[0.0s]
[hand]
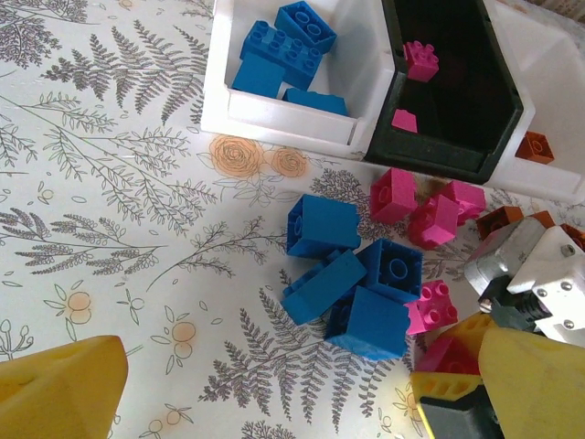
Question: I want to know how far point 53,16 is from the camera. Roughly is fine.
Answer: 26cm

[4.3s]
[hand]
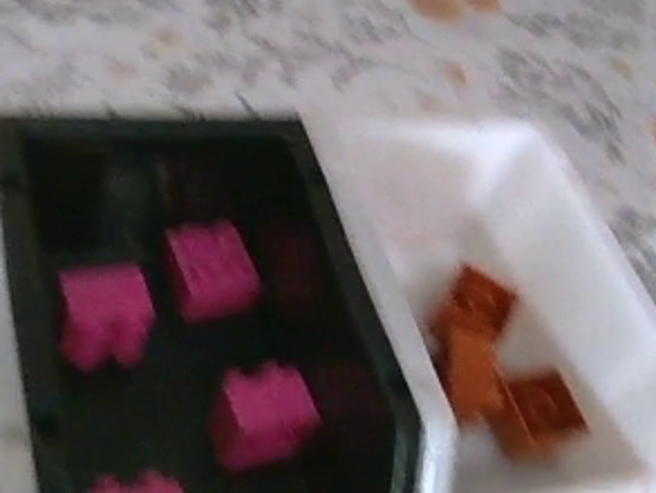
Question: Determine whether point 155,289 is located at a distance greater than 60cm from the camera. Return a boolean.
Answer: False

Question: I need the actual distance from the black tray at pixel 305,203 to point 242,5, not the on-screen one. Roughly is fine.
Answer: 23cm

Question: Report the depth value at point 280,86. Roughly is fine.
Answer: 48cm

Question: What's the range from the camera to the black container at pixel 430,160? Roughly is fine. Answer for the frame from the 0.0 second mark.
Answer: 28cm

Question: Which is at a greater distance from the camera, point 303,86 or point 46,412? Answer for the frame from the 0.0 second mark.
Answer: Point 303,86

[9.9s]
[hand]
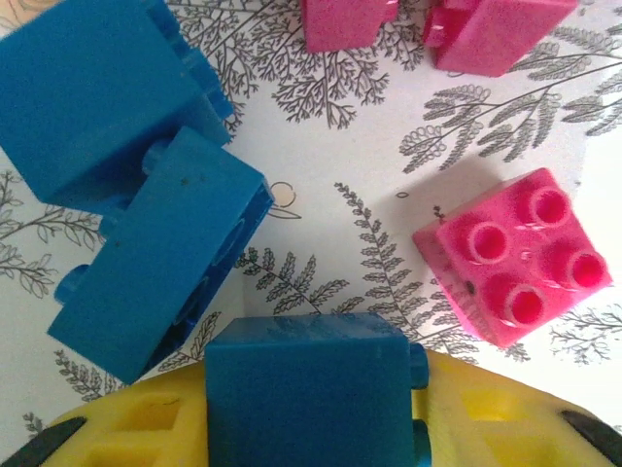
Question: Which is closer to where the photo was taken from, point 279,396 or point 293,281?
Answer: Point 279,396

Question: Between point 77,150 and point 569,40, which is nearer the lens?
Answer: Point 77,150

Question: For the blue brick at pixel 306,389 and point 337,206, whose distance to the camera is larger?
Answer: Point 337,206

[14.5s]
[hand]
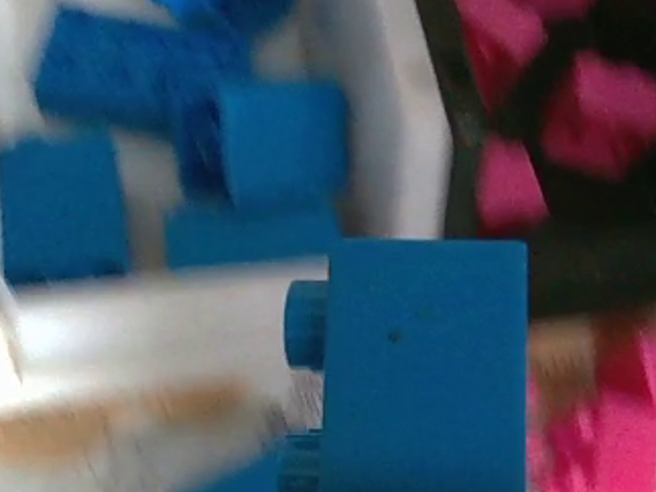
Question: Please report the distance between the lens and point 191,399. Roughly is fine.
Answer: 23cm

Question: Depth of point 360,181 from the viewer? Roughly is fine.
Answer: 23cm

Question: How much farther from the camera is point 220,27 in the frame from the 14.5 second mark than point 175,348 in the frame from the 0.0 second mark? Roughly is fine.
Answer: 6cm

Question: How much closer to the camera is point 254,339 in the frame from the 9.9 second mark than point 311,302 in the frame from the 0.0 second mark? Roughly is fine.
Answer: 13cm

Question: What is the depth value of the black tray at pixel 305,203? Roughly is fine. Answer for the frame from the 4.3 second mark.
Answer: 33cm

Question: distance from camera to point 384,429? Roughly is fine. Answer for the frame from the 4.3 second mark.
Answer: 28cm

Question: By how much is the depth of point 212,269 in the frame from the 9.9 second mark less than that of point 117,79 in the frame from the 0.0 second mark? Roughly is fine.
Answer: 17cm

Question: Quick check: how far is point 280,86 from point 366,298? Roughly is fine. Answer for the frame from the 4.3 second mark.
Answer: 21cm

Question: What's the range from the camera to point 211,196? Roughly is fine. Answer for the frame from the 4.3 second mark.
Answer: 36cm

